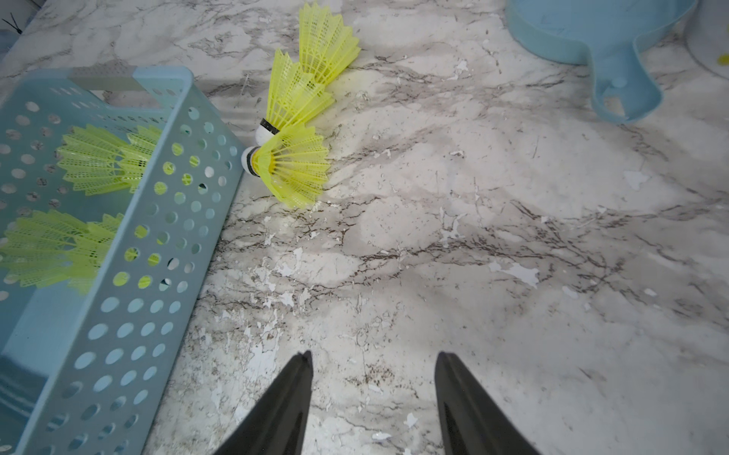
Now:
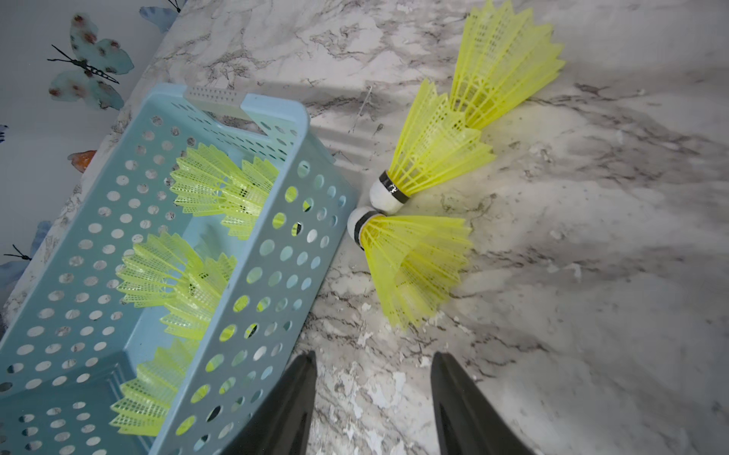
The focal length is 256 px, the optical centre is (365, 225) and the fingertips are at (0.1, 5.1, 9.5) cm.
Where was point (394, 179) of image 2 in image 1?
[274, 124]
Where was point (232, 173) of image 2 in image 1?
[127, 148]
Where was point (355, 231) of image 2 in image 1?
[248, 161]
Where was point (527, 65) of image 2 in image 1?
[346, 45]
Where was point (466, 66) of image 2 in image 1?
[309, 44]
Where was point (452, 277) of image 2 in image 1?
[323, 178]
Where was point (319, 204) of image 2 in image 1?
[211, 147]
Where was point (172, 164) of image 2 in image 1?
[56, 144]
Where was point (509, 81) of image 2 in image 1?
[337, 56]
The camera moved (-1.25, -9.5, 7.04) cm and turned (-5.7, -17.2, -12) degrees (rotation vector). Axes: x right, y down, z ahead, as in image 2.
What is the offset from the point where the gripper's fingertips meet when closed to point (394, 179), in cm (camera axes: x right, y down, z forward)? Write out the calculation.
Match in image 1: (274, 124)
Lens distortion: small
With the camera's turn undone = (274, 124) rotated by (5.7, 17.2, 12) degrees = (377, 90)
Disparity in y = 90 - 179 = -89 px
Pixels from centre = 90 - 225 = -135 px
Depth = (focal length × move down - pixels from centre × move ahead) / disparity = (256 × (-9.5) - (-135) × 7.04) / (-89) = (-2432 - (-950.4)) / (-89) = -1481.6 / (-89) = 16.6 cm
Right of the camera ≈ 1.9 cm
Down from the camera ≈ -2.8 cm
Offset = (right, down, depth) - fingertips = (1.9, -2.8, 16.6) - (0.1, 5.1, 9.5) = (1.8, -7.9, 7.1) cm
Between the fingers? no
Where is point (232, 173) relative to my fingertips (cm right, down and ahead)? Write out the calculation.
Match in image 1: (127, 148)
Lens distortion: small
With the camera's turn undone = (127, 148) rotated by (5.7, 17.2, 12) degrees = (254, 102)
Disparity in y = 102 - 173 = -71 px
Pixels from centre = 102 - 225 = -123 px
Depth = (focal length × move down - pixels from centre × move ahead) / disparity = (256 × (-9.5) - (-123) × 7.04) / (-71) = (-2432 - (-865.92)) / (-71) = -1566.08 / (-71) = 22.1 cm
Right of the camera ≈ -11.6 cm
Down from the camera ≈ -4.2 cm
Offset = (right, down, depth) - fingertips = (-11.6, -4.2, 22.1) - (0.1, 5.1, 9.5) = (-11.7, -9.3, 12.6) cm
Between the fingers? no
